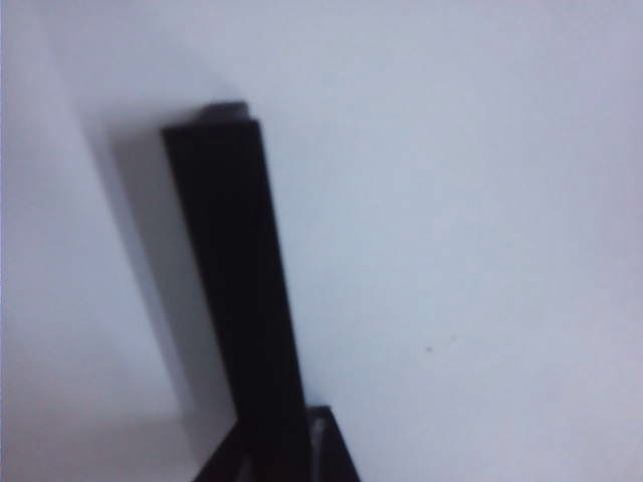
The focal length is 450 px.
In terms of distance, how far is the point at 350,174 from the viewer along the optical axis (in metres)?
0.08

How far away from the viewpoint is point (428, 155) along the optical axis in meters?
0.08

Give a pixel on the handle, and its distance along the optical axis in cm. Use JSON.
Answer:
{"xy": [236, 282], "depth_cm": 7.5}

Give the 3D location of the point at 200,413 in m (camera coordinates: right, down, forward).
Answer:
(-0.027, 0.036, 0.097)

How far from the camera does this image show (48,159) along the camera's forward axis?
70mm

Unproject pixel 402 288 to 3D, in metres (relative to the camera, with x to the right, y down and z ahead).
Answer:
(0.014, 0.009, 0.088)

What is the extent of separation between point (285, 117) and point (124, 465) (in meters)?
0.09

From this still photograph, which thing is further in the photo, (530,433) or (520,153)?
(530,433)

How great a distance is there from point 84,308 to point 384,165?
0.06 m

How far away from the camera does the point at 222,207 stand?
70mm

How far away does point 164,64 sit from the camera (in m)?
0.07

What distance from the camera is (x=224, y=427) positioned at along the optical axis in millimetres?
99

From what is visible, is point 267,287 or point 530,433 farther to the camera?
point 530,433

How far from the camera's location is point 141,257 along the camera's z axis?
8.0 centimetres

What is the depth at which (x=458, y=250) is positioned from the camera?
8.5 centimetres

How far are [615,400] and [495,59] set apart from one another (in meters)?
0.08

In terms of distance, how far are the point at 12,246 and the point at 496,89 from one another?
0.08 meters
